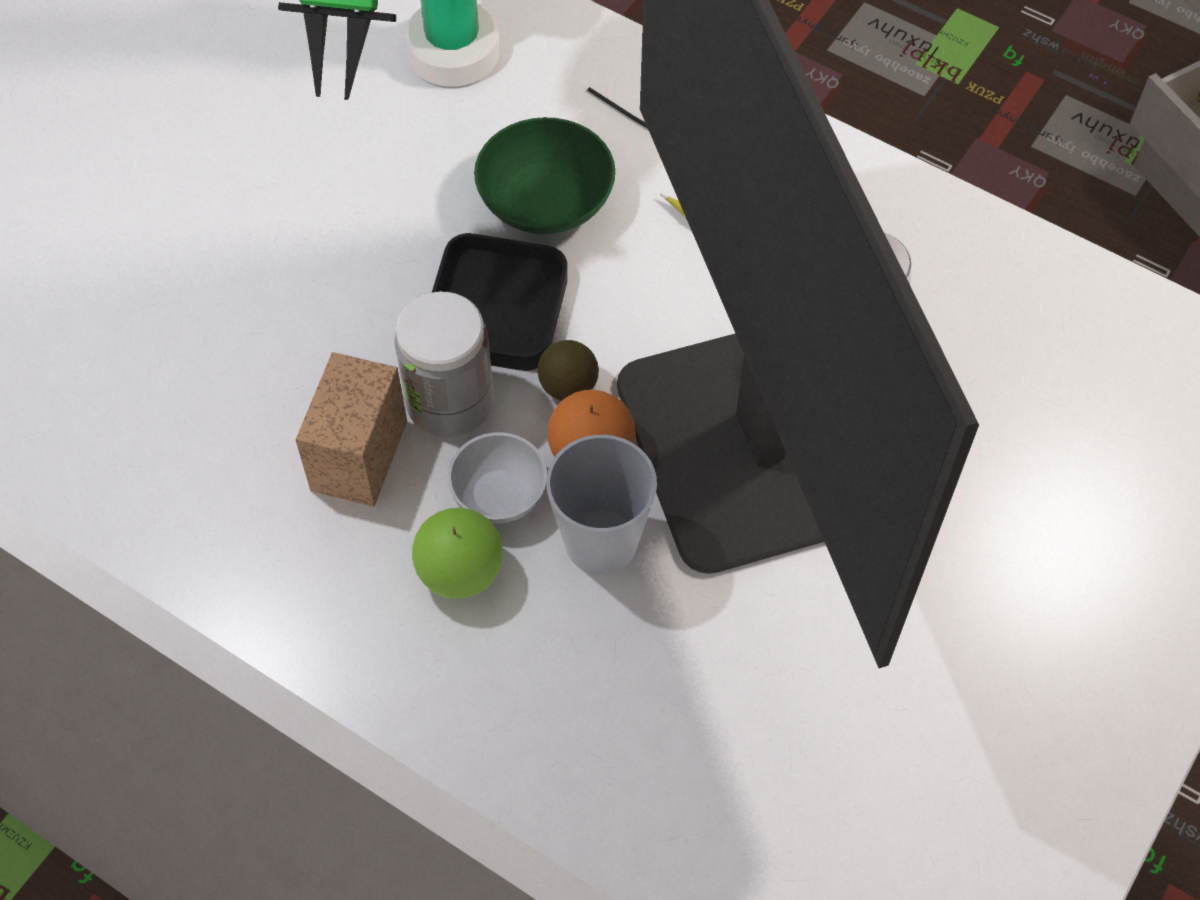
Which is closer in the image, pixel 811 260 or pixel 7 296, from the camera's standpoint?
pixel 811 260

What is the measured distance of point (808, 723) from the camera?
1.394 meters

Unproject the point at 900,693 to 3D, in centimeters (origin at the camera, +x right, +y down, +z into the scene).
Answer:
(24.4, 19.8, 140.7)

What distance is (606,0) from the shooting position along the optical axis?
9.323 ft

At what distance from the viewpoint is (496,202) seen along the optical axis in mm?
1638

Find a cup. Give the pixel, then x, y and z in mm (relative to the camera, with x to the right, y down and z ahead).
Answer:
(601, 499), at (1, 42, 1473)

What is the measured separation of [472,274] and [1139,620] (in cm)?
66.6

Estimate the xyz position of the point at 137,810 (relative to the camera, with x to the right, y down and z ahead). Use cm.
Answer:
(-38.1, 29.7, 142.6)

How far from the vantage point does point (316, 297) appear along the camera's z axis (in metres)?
1.601

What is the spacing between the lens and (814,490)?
1.307 meters

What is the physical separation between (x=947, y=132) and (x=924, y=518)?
5.725ft

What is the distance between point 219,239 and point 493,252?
260 millimetres

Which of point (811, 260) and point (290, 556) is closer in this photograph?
point (811, 260)

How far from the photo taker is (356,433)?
1.424m

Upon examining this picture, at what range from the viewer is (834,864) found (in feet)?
4.384

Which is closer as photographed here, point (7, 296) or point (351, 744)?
point (351, 744)

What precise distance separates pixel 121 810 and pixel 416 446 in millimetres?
402

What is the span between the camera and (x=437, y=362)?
1.424 m
